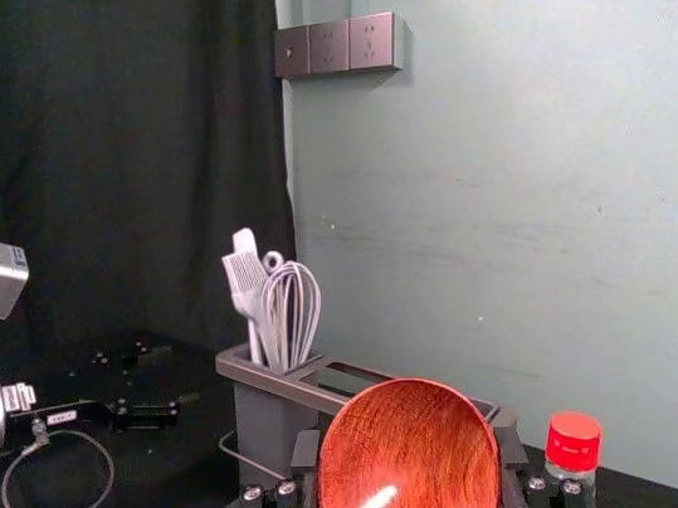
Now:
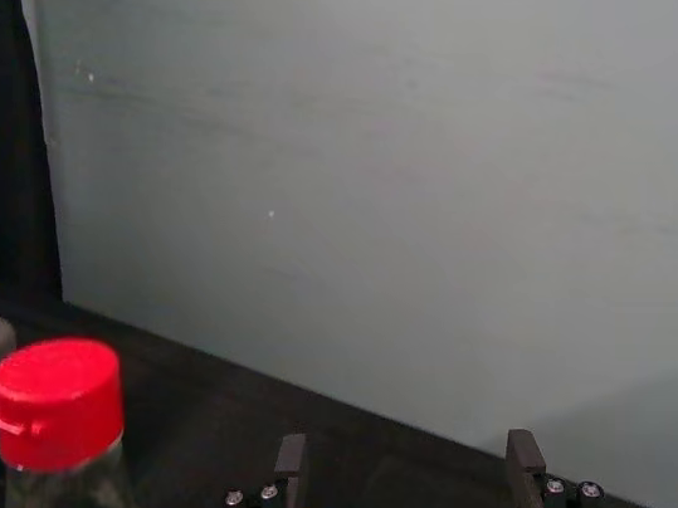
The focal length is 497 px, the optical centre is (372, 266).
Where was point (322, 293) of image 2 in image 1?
[531, 383]
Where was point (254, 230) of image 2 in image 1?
[468, 333]
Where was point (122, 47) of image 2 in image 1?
[359, 203]
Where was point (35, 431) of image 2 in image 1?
[585, 452]
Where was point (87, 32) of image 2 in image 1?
[332, 195]
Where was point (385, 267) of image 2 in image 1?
[589, 358]
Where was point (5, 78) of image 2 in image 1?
[275, 234]
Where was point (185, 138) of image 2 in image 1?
[408, 265]
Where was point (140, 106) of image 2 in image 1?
[371, 244]
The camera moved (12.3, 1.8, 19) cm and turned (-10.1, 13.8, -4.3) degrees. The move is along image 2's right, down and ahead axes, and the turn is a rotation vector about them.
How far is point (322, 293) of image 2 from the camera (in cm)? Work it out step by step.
In image 1: (531, 383)
Lens distortion: small
Without the rotation = (531, 383) rotated by (10.1, -13.8, 4.3) degrees = (398, 296)
Disparity in x = 398 - 322 = 76 px
Pixels from centre = 398 - 372 = 26 px
Depth = (focal length * move right - pixels from centre * move ahead) / disparity = (497 * 12.3 - 26 * 19) / 76 = (6113.1 - 494) / 76 = 5619.1 / 76 = 73.9 cm
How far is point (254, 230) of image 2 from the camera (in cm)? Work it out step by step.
In image 1: (468, 333)
Lens distortion: small
Without the rotation = (468, 333) rotated by (10.1, -13.8, 4.3) degrees = (345, 247)
Disparity in x = 345 - 254 = 91 px
Pixels from centre = 345 - 372 = -27 px
Depth = (focal length * move right - pixels from centre * move ahead) / disparity = (497 * 12.3 - (-27) * 19) / 91 = (6113.1 - (-513)) / 91 = 6626.1 / 91 = 72.8 cm
